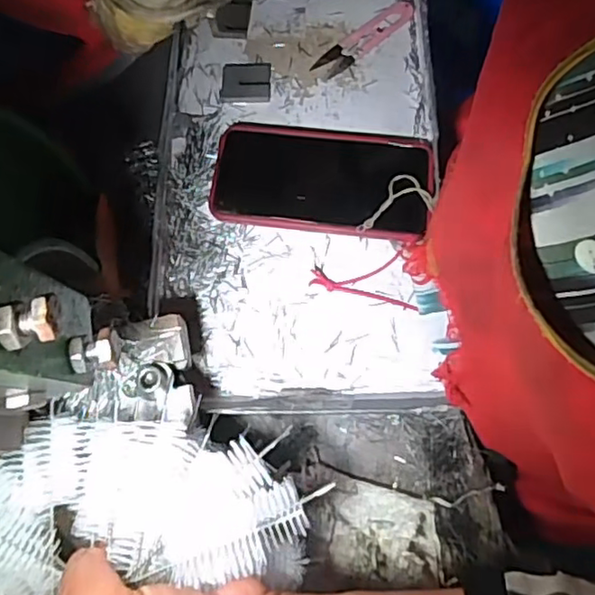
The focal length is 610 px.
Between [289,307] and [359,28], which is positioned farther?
[359,28]

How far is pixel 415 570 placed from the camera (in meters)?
0.38

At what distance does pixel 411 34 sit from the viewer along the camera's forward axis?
0.48m

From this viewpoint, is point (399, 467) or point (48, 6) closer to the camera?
point (48, 6)

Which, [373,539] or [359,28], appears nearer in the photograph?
[373,539]

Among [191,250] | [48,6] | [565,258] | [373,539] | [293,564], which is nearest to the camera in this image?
[565,258]

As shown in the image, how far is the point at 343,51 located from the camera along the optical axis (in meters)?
0.48

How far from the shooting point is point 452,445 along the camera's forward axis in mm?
419

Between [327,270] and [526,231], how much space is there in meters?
0.20

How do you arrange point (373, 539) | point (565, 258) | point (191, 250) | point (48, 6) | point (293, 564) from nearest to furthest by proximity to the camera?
point (565, 258) → point (48, 6) → point (293, 564) → point (373, 539) → point (191, 250)

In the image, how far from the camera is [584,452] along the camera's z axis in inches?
9.69

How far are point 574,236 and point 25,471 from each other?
0.28 m

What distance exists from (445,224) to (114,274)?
0.680 ft

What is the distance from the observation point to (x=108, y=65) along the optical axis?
0.34m

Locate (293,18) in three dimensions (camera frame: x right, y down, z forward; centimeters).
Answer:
(-0.4, -24.0, 48.6)

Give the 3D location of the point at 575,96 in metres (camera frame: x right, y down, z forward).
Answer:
(0.106, -0.077, 0.219)

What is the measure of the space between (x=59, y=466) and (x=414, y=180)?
28.2cm

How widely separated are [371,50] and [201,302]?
24.6 centimetres

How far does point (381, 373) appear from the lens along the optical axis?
42.8cm

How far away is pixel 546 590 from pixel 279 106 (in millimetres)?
351

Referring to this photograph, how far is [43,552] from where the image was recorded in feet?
1.02

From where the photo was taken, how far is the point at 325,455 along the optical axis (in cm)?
42.6

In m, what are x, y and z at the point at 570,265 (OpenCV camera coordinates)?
(0.105, -0.014, 0.235)
